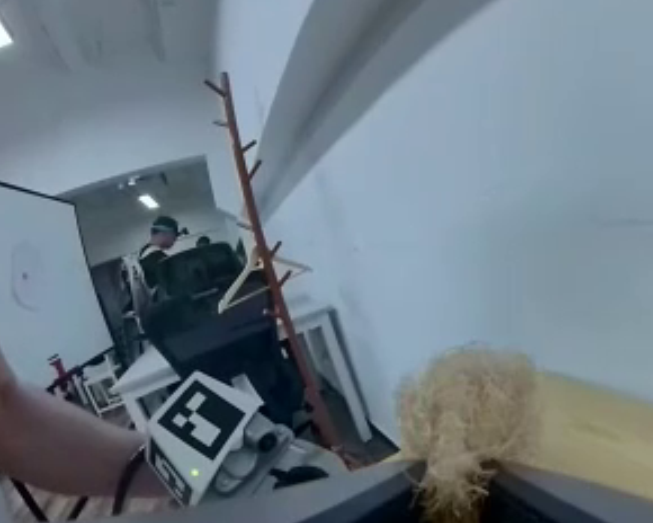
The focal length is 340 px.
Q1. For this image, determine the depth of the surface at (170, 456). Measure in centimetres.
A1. 23.6 cm

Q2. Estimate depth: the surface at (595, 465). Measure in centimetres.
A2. 23.5 cm

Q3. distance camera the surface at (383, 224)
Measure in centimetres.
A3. 87.3 cm

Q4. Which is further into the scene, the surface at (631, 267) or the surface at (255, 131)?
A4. the surface at (255, 131)

